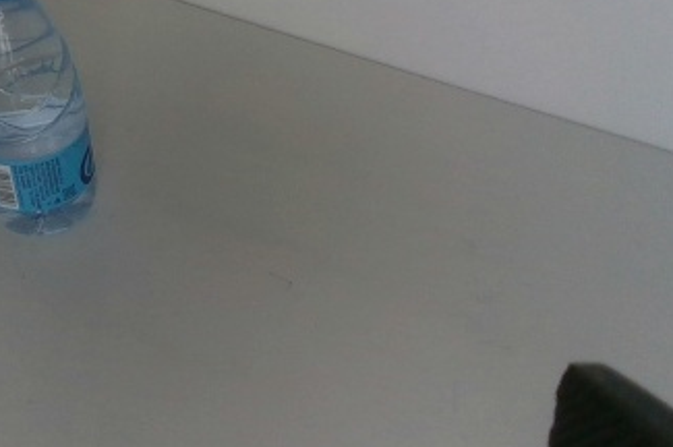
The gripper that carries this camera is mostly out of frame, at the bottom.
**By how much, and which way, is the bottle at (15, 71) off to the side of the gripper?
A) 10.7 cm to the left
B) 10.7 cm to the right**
A) 10.7 cm to the left

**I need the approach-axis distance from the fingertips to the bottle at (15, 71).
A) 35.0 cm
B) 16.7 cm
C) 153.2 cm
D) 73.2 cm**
A) 35.0 cm

